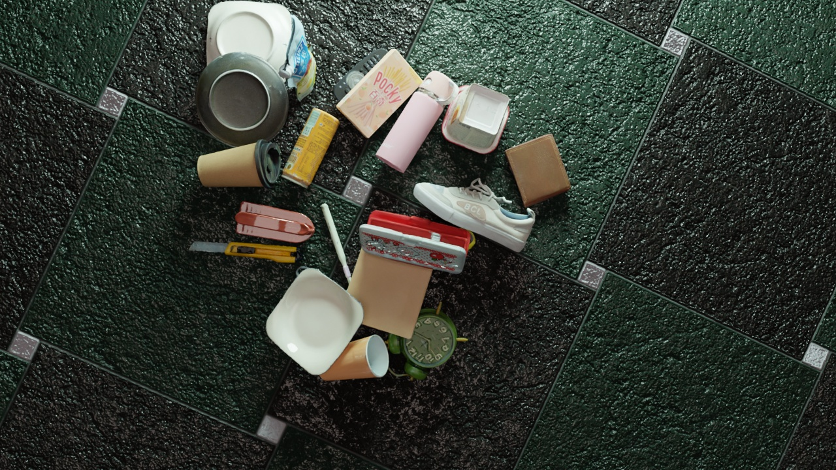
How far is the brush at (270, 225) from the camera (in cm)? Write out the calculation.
Edge pixels: (235, 216), (314, 231)
Physical span parallel to the image plane: about 15.3 cm
Span in the image = sqrt((314 - 235)^2 + (231 - 216)^2) = 80 px
Focal length: about 600 px
Depth = focal length * physical span / span in the image = 600 * 15.3 / 80 = 114.8 cm
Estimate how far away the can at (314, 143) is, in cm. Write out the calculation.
Edge pixels: (327, 112), (293, 182)
Physical span parallel to the image plane: about 14.8 cm
Span in the image = sqrt((327 - 293)^2 + (182 - 112)^2) = 78 px
Depth = focal length * physical span / span in the image = 600 * 14.8 / 78 = 113.8 cm
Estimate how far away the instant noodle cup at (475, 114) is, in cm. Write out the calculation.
Edge pixels: (487, 88), (464, 147)
Physical span parallel to the image plane: about 12.1 cm
Span in the image = sqrt((487 - 464)^2 + (147 - 88)^2) = 63 px
Depth = focal length * physical span / span in the image = 600 * 12.1 / 63 = 115.2 cm
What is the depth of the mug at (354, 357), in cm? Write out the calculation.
Edge pixels: (319, 375), (387, 371)
Physical span parallel to the image plane: about 12.9 cm
Span in the image = sqrt((387 - 319)^2 + (375 - 371)^2) = 68 px
Depth = focal length * physical span / span in the image = 600 * 12.9 / 68 = 113.8 cm
